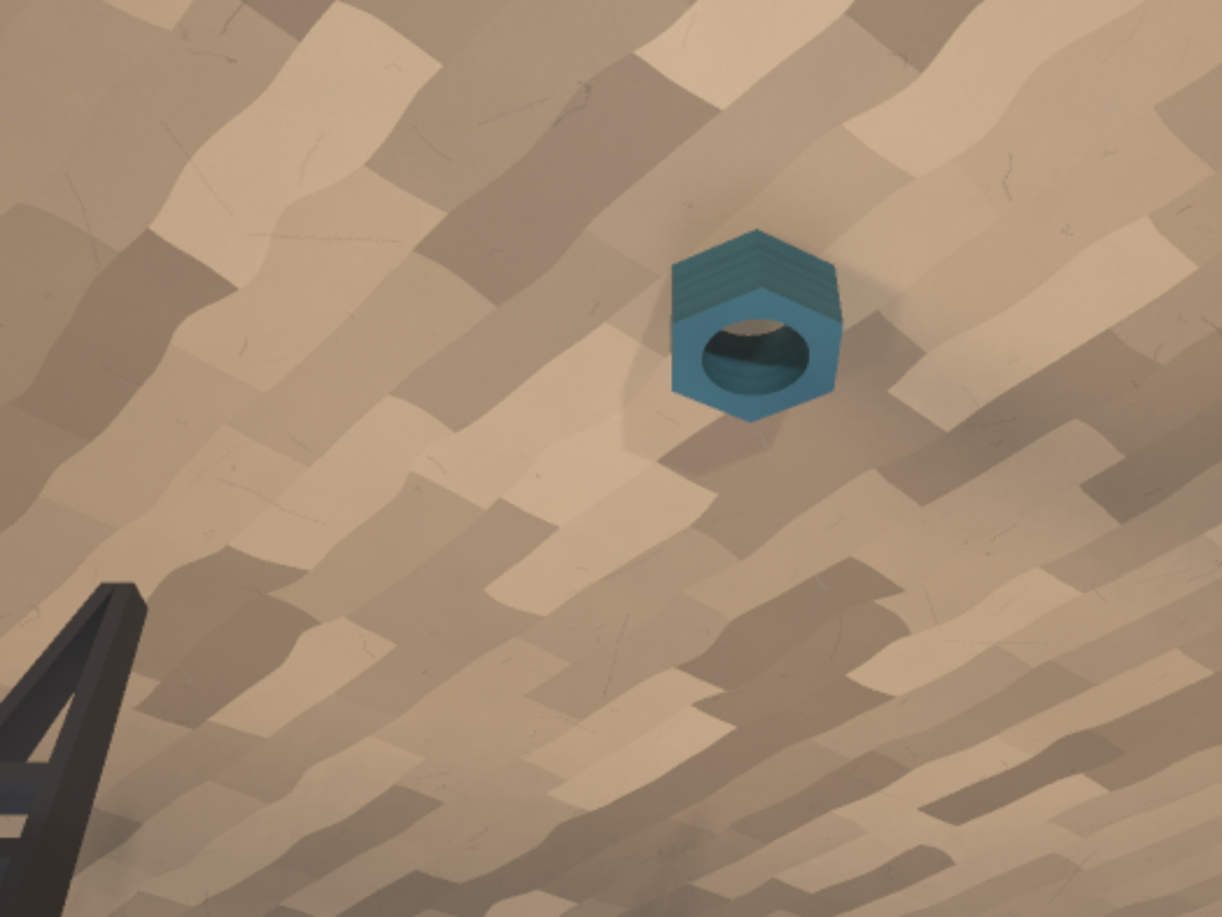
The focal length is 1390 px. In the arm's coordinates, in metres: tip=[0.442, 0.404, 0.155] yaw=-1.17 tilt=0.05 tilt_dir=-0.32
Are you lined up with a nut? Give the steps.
Nut: at (759, 360)
Going straight down, the gripper lands at: (689, 90)
Error right in the image ~ 0.010 m
Error up in the image ~ -0.048 m
Image right, in the arm's axes = (cos(yaw), sin(yaw)) = (cos(-1.17), sin(-1.17)) = (0.390, -0.921)
Image up, in the arm's axes = (-sin(yaw), cos(yaw)) = (0.921, 0.390)
Move = error right * image right + error up * image up = 0.010 * (0.390, -0.921) + (-0.048) * (0.921, 0.390) = (-0.040, -0.028) m
New position = tip + move = (0.442, 0.404) + (-0.040, -0.028) = (0.402, 0.376) m
Distance to move = sqrt((-0.040)**2 + (-0.028)**2) = 0.049 m
Lined up (within 0.02 m)? 0.049 >= 0.02, so no
